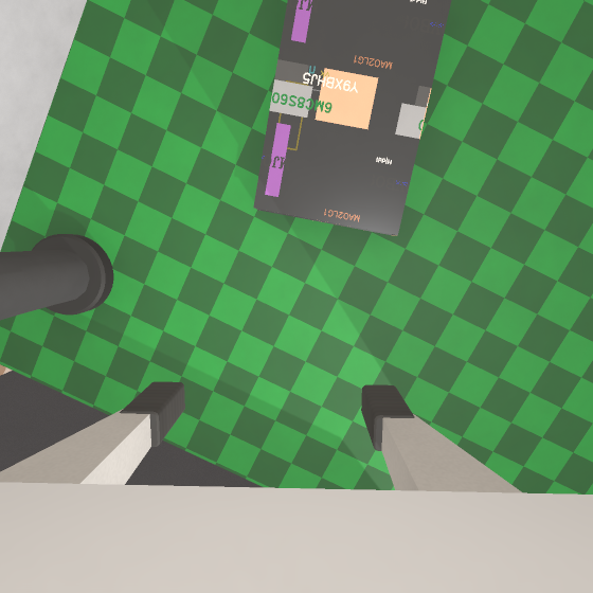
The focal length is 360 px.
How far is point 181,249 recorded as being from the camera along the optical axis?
0.410 meters

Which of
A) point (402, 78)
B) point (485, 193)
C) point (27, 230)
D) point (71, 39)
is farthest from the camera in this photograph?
point (71, 39)

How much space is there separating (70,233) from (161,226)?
4.15 inches

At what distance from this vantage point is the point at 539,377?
416 mm

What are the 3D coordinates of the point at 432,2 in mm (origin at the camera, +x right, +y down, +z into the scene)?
(128, -276, 343)

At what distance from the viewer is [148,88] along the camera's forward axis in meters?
0.386

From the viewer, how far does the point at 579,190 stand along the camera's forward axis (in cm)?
38.4

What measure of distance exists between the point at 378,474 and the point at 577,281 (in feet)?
1.035

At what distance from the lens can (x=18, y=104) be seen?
1.981ft

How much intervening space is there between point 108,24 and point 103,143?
0.118 metres

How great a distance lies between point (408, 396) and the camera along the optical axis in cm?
42.6

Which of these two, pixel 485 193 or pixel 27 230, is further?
pixel 27 230

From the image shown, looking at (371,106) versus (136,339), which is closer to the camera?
(371,106)

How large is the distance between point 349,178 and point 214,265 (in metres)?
0.175

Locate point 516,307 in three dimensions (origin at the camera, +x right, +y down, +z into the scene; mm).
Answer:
(244, 12, 406)

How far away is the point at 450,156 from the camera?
384 mm

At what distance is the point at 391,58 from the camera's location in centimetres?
35.1
